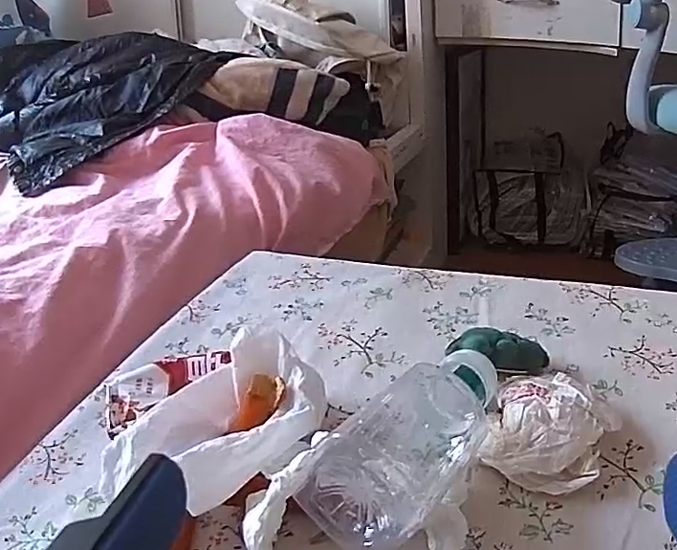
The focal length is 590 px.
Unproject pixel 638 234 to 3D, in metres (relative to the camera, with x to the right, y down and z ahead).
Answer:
(0.777, -0.111, 1.395)

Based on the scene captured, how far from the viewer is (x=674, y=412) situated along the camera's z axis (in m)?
0.331

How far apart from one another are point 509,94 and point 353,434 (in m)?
1.641

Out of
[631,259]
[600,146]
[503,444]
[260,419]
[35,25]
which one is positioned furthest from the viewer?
[600,146]

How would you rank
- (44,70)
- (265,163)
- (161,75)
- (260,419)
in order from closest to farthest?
(260,419)
(265,163)
(161,75)
(44,70)

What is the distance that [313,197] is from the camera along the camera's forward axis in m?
0.730

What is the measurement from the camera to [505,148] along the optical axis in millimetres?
1665

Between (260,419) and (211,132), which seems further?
(211,132)

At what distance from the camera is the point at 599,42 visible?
3.565 ft

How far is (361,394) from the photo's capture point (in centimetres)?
39.2

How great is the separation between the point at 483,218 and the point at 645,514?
1336 mm

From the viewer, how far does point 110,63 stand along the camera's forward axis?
104.4 centimetres

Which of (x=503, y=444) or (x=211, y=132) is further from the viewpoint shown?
(x=211, y=132)

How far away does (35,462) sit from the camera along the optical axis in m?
0.340

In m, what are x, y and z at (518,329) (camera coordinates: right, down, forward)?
(0.140, 0.042, 0.443)

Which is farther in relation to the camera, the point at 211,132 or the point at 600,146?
the point at 600,146

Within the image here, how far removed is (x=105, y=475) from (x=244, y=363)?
111 mm

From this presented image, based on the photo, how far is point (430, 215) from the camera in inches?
55.13

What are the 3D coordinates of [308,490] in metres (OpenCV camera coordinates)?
(-0.015, 0.097, 0.256)

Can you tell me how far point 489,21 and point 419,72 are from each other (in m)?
0.193

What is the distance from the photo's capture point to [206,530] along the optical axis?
0.960ft

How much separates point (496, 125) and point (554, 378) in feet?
4.991

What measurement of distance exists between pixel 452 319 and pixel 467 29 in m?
0.942
